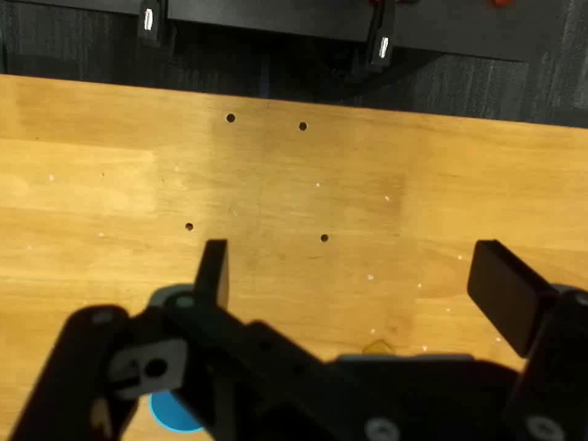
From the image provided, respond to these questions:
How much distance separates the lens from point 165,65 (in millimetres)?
1213

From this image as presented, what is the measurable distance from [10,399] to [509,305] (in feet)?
2.07

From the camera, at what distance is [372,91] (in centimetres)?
127.0

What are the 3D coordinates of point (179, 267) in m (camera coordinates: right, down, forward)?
(-0.138, 0.056, 0.532)

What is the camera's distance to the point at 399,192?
0.53 metres

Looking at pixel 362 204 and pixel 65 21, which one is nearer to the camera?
pixel 362 204

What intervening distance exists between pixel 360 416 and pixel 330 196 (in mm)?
460

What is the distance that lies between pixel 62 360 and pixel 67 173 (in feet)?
1.53

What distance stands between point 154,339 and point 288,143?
1.371 feet

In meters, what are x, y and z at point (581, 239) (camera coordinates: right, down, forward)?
(0.345, 0.023, 0.559)

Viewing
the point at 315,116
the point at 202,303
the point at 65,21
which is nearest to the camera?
the point at 202,303

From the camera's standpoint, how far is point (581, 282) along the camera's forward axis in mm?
571

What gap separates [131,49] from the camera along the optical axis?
119.8 cm

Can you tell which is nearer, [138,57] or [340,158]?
[340,158]

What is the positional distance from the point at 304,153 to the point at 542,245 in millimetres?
309

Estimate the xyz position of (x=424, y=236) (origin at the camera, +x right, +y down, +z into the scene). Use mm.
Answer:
(155, 19, 545)

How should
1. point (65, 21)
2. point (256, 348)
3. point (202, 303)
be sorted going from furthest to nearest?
point (65, 21), point (202, 303), point (256, 348)

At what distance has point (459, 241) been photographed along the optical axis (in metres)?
0.55

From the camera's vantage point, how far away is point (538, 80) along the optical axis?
129.4 centimetres

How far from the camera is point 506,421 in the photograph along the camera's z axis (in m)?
0.07

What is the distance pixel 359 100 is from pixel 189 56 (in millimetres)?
485

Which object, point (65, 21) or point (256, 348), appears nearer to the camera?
point (256, 348)

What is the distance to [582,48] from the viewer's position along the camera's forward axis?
4.203 ft
